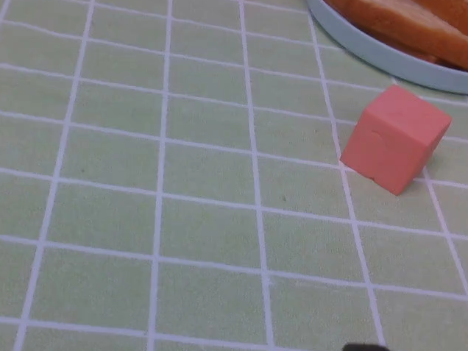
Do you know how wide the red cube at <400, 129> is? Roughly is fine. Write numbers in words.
thirty-seven millimetres
